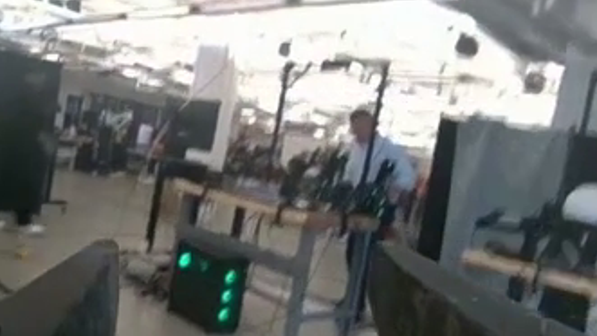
Question: Would you say point <440, 26> sits under 8.9 metres away from the camera?
Answer: yes

Question: What is the depth value of point <145, 308>?
Answer: 3.76 metres

Question: In the actual world, point <440, 26> is how far from point <590, 174>?
Answer: 1.95 metres

Question: Which object has the greater depth, point <592, 320> or point <590, 174>?
Answer: point <590, 174>

Question: Next: depth of point <338, 302> minus depth of point <291, 293>.
Answer: 0.61 metres

Question: camera to point <556, 28> distance pls
Answer: 4.82 metres

